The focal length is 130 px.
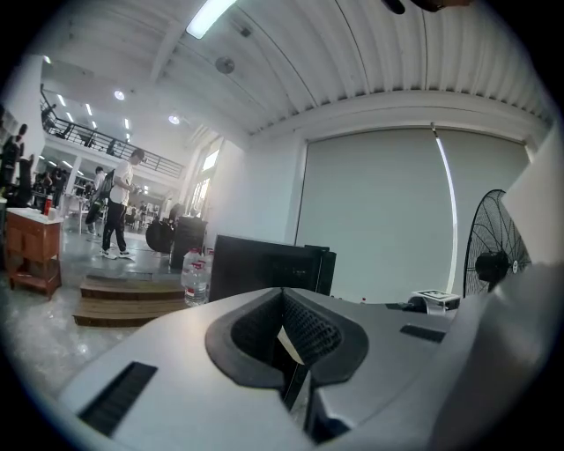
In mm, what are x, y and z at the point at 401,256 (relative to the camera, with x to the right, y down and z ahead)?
(1314, 365, 1163)

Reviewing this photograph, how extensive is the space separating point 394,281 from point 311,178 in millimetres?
1757

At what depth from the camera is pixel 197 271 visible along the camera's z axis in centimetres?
140.1

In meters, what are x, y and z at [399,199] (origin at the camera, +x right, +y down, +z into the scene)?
(1.377, -0.287, 1.257)

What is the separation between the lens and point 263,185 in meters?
2.141

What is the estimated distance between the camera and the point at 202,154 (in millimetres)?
5032

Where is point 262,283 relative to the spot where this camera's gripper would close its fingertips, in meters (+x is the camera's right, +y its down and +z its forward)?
(-0.078, 0.152, 0.326)

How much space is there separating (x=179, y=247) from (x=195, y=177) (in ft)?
14.052

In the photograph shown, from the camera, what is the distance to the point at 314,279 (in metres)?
0.518

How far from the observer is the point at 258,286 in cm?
42.8

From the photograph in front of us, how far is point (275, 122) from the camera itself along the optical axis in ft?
7.123

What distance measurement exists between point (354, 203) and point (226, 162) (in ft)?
9.968

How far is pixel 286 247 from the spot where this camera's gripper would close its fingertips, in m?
0.377

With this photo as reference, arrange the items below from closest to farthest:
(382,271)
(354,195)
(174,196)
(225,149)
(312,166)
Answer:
(382,271)
(354,195)
(312,166)
(225,149)
(174,196)

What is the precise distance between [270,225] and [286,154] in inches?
45.91

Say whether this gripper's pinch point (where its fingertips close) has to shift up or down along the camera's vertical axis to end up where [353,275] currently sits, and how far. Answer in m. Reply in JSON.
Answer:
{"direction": "down", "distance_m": 0.562}

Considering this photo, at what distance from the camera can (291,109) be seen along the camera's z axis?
1.853m

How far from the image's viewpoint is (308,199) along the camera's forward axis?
192.2 centimetres

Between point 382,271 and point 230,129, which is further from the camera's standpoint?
point 230,129

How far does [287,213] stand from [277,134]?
160.1cm

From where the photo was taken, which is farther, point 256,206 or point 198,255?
point 256,206

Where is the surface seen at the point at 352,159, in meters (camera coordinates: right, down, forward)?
(0.995, -0.906, 1.650)

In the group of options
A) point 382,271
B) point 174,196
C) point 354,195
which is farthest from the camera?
point 174,196

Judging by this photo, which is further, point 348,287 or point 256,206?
point 256,206

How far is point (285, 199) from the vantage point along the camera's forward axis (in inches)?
72.38

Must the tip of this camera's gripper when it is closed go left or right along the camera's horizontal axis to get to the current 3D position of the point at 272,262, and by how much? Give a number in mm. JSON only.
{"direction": "left", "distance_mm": 42}

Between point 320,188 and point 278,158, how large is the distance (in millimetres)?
870
